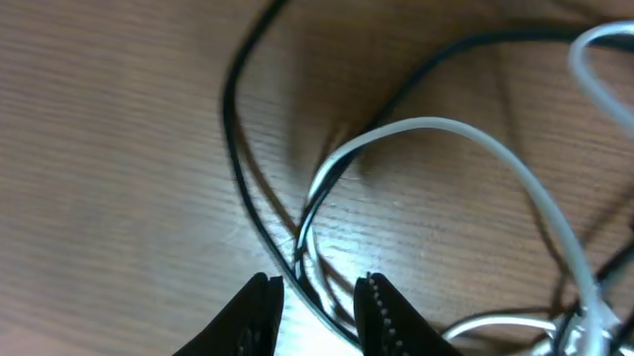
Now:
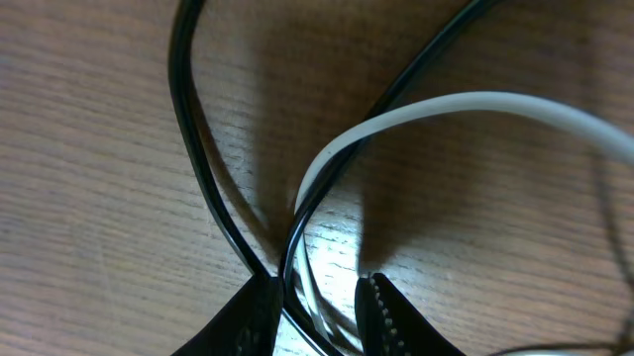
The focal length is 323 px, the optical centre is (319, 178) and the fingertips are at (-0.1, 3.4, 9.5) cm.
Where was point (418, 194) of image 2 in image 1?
[397, 191]
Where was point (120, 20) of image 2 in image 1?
[188, 71]
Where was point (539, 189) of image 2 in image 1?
[481, 187]
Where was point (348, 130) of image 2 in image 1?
[345, 144]
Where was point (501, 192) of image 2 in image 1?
[455, 189]
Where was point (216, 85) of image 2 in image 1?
[252, 113]
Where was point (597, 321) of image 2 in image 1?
[534, 289]
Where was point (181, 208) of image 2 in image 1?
[221, 204]
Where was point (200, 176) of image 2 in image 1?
[237, 179]
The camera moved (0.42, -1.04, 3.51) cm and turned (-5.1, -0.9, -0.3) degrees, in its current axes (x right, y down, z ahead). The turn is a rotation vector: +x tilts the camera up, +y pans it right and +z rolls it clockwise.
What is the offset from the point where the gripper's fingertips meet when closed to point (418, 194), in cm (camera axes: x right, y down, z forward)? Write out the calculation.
Match in image 1: (397, 191)
Lens distortion: small
With the camera's turn undone = (397, 191) rotated by (5.1, 0.9, 0.3) degrees = (402, 163)
Disparity in y = 163 - 194 = -31 px
Pixels from centre = 163 - 178 = -15 px
Depth = (focal length * move down - pixels from centre * move ahead) / disparity = (323 * (-1.04) - (-15) * 3.51) / (-31) = (-335.92 - (-52.65)) / (-31) = -283.27 / (-31) = 9.1 cm
Right of the camera = (x - centre x) * depth / focal length = (418 - 319) * 9.1 / 323 = 2.8 cm
Down from the camera = (y - centre y) * depth / focal length = (194 - 178) * 9.1 / 323 = 0.5 cm
Offset = (right, down, depth) - fingertips = (2.8, 0.5, 9.1) - (-0.1, 3.4, 9.5) = (2.9, -2.9, -0.4) cm
Would the fingertips close on that exact spot? no
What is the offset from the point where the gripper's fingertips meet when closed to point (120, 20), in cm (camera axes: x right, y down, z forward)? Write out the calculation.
Match in image 1: (188, 71)
Lens distortion: small
With the camera's turn undone = (188, 71) rotated by (5.1, 0.9, 0.3) degrees = (190, 38)
Disparity in x = 190 - 120 = 70 px
Pixels from centre = 190 - 319 = -129 px
Depth = (focal length * move right - pixels from centre * move ahead) / disparity = (323 * 0.42 - (-129) * 3.51) / 70 = (135.66 - (-452.79)) / 70 = 588.45 / 70 = 8.4 cm
Right of the camera = (x - centre x) * depth / focal length = (120 - 319) * 8.4 / 323 = -5.2 cm
Down from the camera = (y - centre y) * depth / focal length = (20 - 178) * 8.4 / 323 = -4.1 cm
Offset = (right, down, depth) - fingertips = (-5.2, -4.1, 8.4) - (-0.1, 3.4, 9.5) = (-5.1, -7.5, -1.1) cm
Would the fingertips close on that exact spot? no
